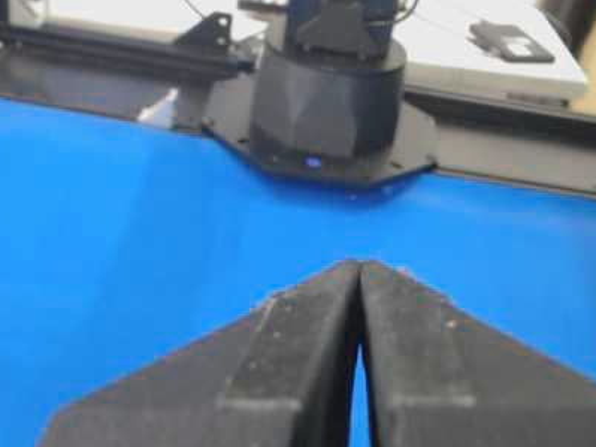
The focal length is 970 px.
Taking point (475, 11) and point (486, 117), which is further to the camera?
point (475, 11)

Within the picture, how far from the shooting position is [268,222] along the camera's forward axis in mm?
728

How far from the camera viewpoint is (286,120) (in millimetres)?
800

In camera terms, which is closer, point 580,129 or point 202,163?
point 202,163

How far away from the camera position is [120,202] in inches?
28.27

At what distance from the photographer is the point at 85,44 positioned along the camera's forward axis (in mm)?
927

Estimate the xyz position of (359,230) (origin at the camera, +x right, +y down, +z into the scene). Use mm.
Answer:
(47, 6, 739)

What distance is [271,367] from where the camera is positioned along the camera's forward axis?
0.104m

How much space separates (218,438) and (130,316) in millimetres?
532

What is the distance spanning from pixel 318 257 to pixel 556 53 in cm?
74.1

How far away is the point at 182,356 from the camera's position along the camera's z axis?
0.353ft

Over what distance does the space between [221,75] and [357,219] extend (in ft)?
0.823

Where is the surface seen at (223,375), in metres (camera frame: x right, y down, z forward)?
(-0.008, 0.016, 0.101)

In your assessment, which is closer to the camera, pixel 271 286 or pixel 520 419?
pixel 520 419

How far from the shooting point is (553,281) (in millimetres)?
724

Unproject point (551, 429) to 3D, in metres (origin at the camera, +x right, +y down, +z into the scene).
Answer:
(0.022, 0.018, 0.084)

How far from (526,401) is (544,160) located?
33.51 inches

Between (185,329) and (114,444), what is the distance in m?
0.525

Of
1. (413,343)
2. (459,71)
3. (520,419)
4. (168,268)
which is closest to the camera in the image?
(520,419)

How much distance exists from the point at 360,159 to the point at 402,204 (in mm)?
55

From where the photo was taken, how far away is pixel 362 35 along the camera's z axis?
78.7 centimetres

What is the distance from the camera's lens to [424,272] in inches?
27.76

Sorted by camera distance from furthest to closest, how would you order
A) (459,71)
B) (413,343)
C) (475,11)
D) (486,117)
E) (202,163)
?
(475,11), (459,71), (486,117), (202,163), (413,343)
